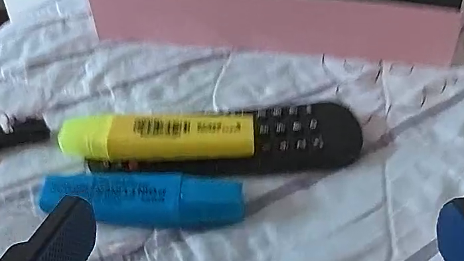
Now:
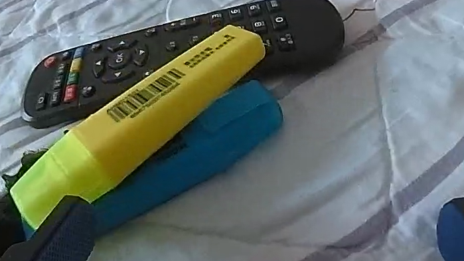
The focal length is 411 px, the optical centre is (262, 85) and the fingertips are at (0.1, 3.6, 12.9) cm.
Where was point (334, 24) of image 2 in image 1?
[354, 129]
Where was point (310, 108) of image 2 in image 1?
[332, 197]
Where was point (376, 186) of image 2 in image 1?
[381, 259]
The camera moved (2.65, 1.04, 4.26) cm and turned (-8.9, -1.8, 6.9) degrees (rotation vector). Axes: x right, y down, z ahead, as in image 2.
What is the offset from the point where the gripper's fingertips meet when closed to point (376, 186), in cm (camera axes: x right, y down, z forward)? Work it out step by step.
Match in image 1: (381, 259)
Lens distortion: too large to triangulate
Estimated depth: about 12.4 cm
Right of the camera: about 3.6 cm
Down from the camera: about 3.2 cm
From the fingertips = (right, down, depth) - fingertips = (3.6, 3.2, 12.4) - (0.1, 3.6, 12.9) = (3.5, -0.4, -0.5) cm
Is that point where the fingertips would close? maybe
